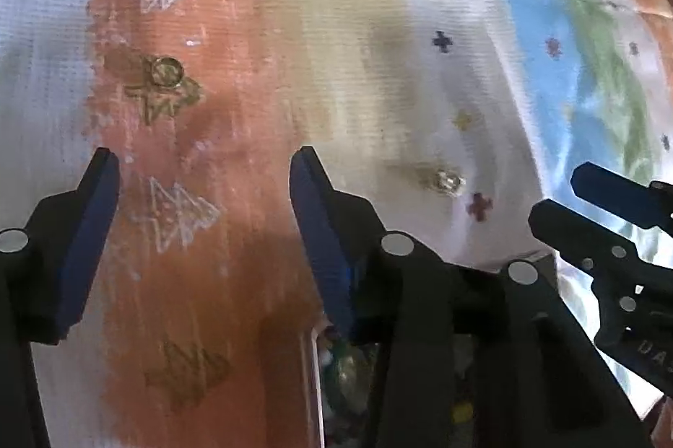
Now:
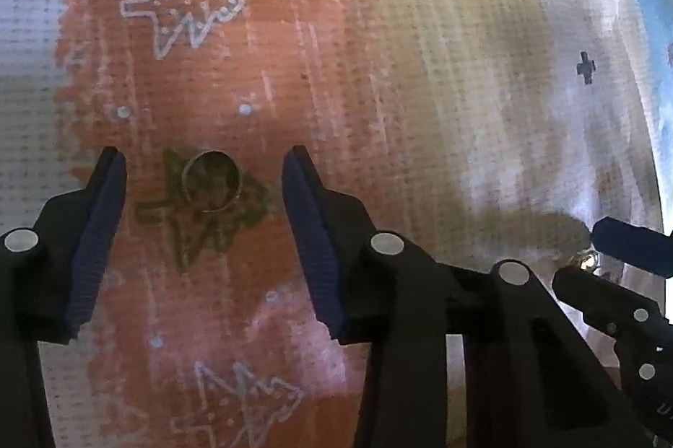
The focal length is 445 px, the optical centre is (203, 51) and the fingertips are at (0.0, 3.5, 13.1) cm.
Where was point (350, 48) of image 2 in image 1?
[256, 16]
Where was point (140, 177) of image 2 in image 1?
[129, 73]
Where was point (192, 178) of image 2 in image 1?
[157, 73]
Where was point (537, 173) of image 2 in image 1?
[394, 103]
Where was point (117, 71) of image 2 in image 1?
[120, 19]
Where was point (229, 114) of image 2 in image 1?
[181, 44]
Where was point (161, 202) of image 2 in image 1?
[139, 86]
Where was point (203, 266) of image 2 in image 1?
[160, 123]
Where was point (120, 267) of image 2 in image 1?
[112, 118]
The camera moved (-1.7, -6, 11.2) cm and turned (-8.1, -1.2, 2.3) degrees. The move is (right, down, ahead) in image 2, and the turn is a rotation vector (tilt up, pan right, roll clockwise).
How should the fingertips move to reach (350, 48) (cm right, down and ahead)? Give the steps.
In image 1: (256, 16)
Lens distortion: small
With the camera's turn undone = (256, 16) rotated by (8.1, 1.2, -2.3) degrees = (264, -51)
Shift in y = -51 − 48 = -99 px
Pixels from centre = -51 − 51 = -102 px
Depth = (focal length × move down − pixels from centre × move ahead) ÷ shift = (445 × (-6) − (-102) × 11.2) ÷ (-99) = (-2670 − (-1142.4)) ÷ (-99) = -1527.6 ÷ (-99) = 15.4 cm
Right of the camera ≈ 5.3 cm
Down from the camera ≈ -0.1 cm
From the fingertips = (right, down, depth) − fingertips = (5.3, -0.1, 15.4) − (0.0, 3.5, 13.1) = (5.3, -3.6, 2.3) cm
Would closing now pinch that exact spot? no
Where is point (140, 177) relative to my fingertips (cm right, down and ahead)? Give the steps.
In image 1: (129, 73)
Lens distortion: small
With the camera's turn undone = (129, 73) rotated by (8.1, 1.2, -2.3) degrees = (138, 13)
Shift in y = 13 − 177 = -164 px
Pixels from centre = 13 − 51 = -38 px
Depth = (focal length × move down − pixels from centre × move ahead) ÷ shift = (445 × (-6) − (-38) × 11.2) ÷ (-164) = (-2670 − (-425.6)) ÷ (-164) = -2244.4 ÷ (-164) = 13.7 cm
Right of the camera = (x − centre x) × depth ÷ focal length = (140 − 203) × 13.7 ÷ 445 = -1.9 cm
Down from the camera = (y − centre y) × depth ÷ focal length = (177 − 51) × 13.7 ÷ 445 = 3.9 cm
From the fingertips = (right, down, depth) − fingertips = (-1.9, 3.9, 13.7) − (0.0, 3.5, 13.1) = (-1.9, 0.4, 0.6) cm
Would closing now pinch that exact spot? maybe
